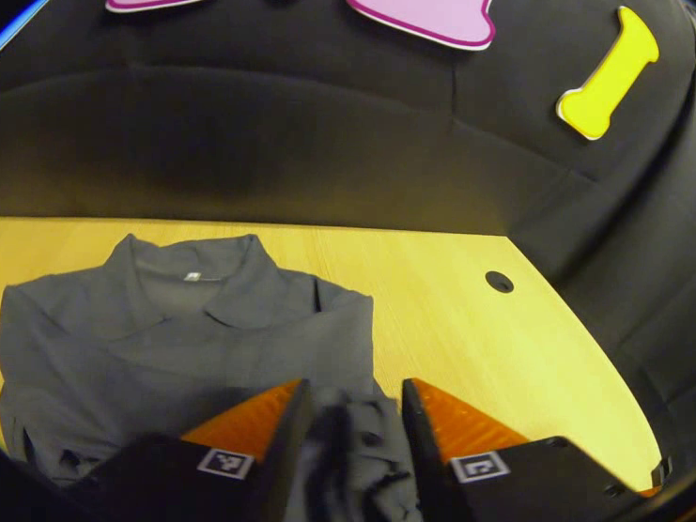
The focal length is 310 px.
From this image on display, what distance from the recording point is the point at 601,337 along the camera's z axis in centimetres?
45.5

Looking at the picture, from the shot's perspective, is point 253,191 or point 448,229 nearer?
point 253,191

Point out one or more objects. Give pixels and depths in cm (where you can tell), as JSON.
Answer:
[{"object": "grey collared shirt", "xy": [183, 329], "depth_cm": 24.6}, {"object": "yellow wooden table", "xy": [493, 347], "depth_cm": 30.9}, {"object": "crumpled sleeve cuff", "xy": [362, 460]}]

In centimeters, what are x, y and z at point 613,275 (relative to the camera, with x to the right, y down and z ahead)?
(55.9, 4.2, 45.0)

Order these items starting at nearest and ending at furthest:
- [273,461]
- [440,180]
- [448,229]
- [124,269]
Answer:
[273,461]
[124,269]
[440,180]
[448,229]

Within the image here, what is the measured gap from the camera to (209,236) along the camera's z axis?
14.03 inches

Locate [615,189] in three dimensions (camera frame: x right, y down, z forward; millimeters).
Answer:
(555, -164, 421)

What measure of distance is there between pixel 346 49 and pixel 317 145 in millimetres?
116

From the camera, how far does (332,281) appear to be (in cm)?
34.3

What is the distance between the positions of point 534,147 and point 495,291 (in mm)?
240

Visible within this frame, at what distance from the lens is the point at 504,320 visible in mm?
351

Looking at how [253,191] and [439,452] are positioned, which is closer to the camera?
[439,452]

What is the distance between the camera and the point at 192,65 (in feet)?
0.560

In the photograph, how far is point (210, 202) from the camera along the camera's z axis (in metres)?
0.330

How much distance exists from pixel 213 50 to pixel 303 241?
279 mm

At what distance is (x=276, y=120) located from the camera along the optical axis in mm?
246

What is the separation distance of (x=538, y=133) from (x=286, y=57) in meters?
0.322

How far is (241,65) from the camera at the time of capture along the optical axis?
0.185 metres
